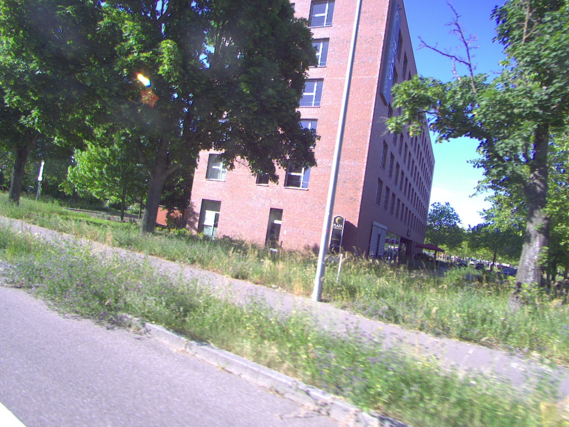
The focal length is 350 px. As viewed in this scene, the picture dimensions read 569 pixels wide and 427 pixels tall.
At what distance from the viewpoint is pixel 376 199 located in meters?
29.6

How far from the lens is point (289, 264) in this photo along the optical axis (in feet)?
31.2

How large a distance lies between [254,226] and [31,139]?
1457 cm

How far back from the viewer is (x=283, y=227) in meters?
26.5

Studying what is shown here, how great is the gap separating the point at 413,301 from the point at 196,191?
25393 mm

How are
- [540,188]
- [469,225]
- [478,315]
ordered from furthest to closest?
[469,225] → [540,188] → [478,315]

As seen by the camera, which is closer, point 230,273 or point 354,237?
point 230,273

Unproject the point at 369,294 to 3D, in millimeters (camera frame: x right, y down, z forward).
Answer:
(1793, 1626, 7231)

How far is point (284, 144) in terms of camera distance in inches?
631

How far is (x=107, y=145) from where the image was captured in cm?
1488

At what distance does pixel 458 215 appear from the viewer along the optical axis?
76931mm

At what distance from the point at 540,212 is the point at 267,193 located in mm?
21669

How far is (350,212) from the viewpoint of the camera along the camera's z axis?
2426cm

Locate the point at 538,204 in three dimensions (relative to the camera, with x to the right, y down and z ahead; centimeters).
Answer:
(510, -17, 678)

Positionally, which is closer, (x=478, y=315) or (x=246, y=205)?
(x=478, y=315)

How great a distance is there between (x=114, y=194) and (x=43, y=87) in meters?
29.2

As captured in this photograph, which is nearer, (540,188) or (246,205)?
(540,188)

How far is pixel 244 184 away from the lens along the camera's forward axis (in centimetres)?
2842

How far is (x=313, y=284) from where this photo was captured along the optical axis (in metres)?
8.02

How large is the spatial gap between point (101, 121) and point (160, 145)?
3.99 m

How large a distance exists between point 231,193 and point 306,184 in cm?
620

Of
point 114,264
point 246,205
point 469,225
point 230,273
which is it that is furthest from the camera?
point 469,225

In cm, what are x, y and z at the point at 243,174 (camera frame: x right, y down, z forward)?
(-325, -301, 2852)
